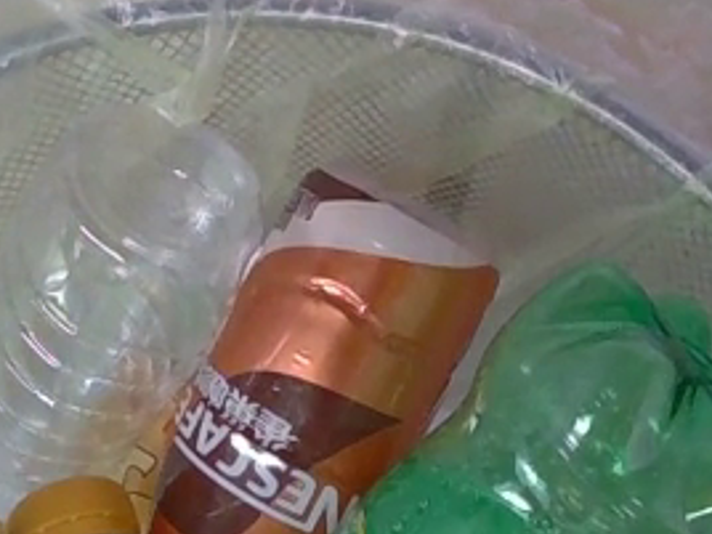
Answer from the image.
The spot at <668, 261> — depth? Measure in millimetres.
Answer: 225
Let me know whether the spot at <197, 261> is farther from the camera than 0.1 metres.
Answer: yes
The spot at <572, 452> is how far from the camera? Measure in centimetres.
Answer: 19.0
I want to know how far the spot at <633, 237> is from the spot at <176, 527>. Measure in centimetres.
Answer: 12.4
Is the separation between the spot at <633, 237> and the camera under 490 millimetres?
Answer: yes
